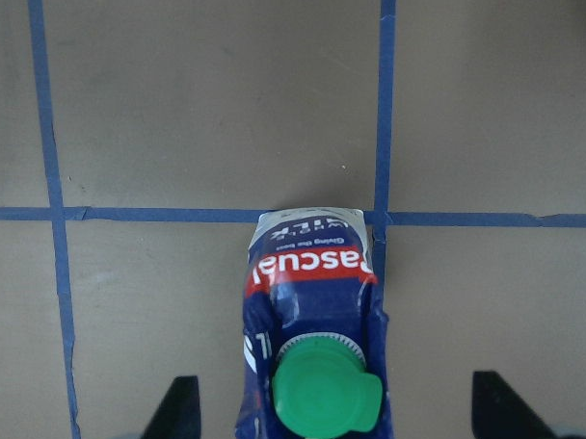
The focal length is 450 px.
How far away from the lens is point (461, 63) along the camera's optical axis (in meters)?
0.298

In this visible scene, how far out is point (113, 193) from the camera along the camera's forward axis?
326 mm

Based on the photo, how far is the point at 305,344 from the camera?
145mm

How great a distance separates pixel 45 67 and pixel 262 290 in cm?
25.7

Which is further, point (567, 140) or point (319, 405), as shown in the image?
point (567, 140)

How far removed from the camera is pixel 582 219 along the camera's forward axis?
31.5 centimetres

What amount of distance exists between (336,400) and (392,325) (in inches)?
8.19

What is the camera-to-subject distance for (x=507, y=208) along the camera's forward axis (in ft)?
1.037

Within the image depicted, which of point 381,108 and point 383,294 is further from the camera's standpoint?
point 383,294

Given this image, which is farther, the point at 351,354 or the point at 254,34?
the point at 254,34

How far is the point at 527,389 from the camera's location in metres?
0.343

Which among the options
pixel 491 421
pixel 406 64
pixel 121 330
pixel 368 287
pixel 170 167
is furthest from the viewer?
pixel 121 330

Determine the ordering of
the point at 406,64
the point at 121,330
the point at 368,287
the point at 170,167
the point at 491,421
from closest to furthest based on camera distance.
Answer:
the point at 491,421 → the point at 368,287 → the point at 406,64 → the point at 170,167 → the point at 121,330

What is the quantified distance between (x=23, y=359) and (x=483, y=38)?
41.4 cm

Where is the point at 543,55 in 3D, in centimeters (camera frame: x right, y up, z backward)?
(16.6, 10.9, -29.5)

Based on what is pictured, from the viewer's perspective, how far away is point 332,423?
14.0 cm

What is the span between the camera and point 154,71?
0.308m

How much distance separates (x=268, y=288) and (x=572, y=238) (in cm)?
26.5

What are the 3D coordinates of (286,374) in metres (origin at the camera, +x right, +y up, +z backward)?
(-0.002, -0.049, -0.141)

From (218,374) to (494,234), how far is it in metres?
0.234

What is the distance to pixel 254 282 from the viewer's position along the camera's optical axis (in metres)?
0.158

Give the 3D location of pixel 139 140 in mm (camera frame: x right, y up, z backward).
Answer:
(-108, 56, -317)

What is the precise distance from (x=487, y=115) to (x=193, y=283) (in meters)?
0.241
